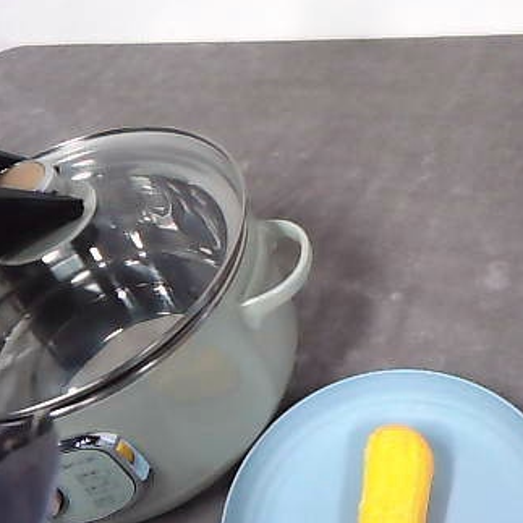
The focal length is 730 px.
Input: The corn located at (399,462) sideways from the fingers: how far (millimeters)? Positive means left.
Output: -47
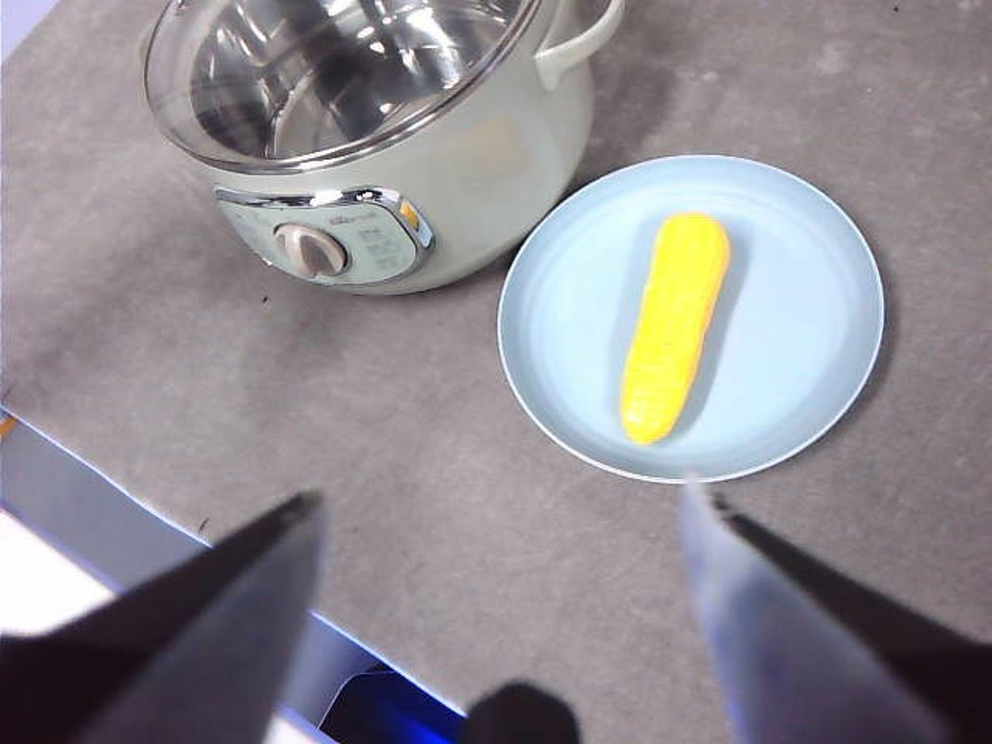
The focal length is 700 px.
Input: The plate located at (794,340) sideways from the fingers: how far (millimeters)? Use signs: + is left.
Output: -152
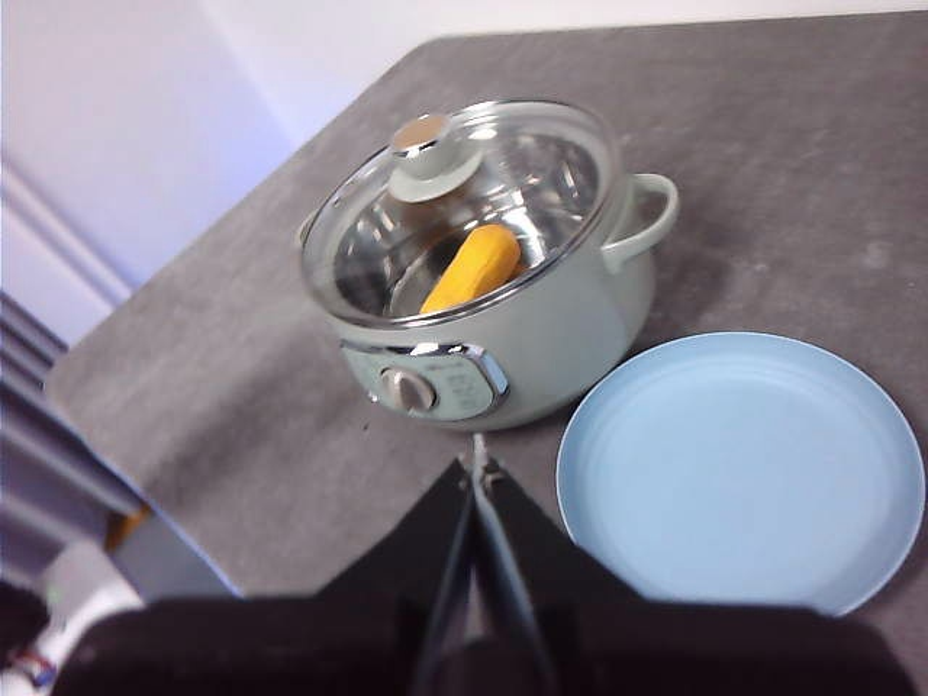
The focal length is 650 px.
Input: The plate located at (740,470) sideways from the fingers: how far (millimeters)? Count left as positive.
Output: -161
